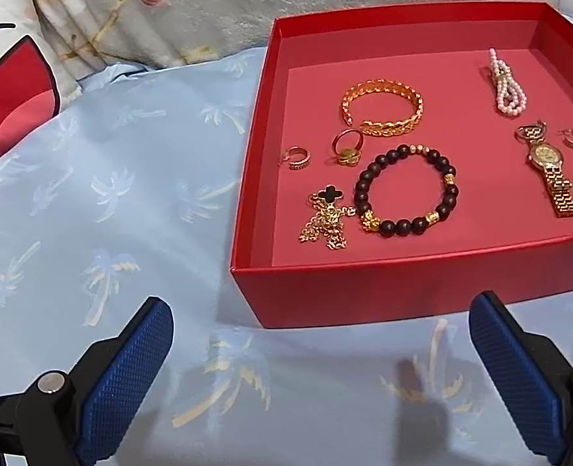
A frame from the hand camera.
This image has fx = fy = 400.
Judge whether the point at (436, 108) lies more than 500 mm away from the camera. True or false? false
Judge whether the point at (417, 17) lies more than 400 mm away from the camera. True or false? false
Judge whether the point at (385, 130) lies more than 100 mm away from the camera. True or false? true
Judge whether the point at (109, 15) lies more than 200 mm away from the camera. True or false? true
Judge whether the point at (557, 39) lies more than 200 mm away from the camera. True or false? true
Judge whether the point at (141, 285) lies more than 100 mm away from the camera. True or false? true
